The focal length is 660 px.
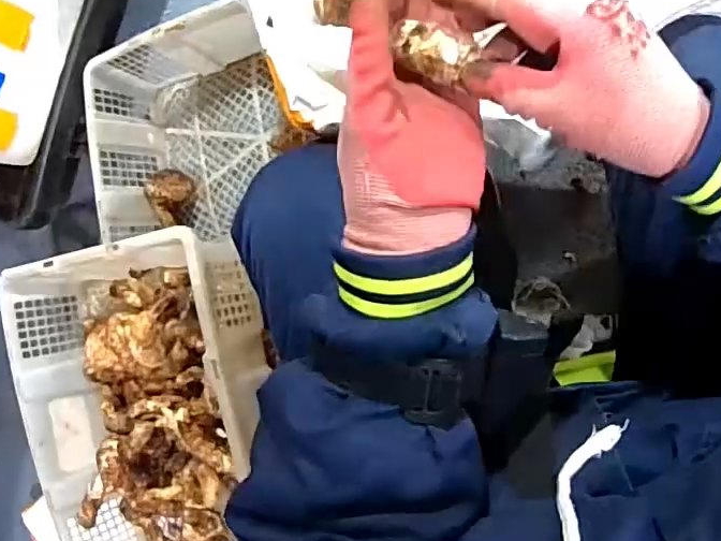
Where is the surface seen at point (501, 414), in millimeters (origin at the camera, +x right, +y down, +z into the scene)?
(79, 83, 365)

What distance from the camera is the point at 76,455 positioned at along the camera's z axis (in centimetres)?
85.7

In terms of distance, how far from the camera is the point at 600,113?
28.1cm

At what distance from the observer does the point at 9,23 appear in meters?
0.79

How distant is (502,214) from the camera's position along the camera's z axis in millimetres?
876

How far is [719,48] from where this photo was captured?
39.6cm

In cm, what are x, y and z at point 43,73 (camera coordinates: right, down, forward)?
(-48.3, -28.1, 88.3)

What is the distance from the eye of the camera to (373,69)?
298 mm

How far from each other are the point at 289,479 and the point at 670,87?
0.26 meters

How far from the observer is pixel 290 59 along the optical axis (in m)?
0.50

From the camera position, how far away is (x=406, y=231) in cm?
31.3

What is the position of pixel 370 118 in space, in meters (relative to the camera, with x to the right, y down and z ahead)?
(0.004, -0.070, 0.300)

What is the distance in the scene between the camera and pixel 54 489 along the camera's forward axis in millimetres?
802
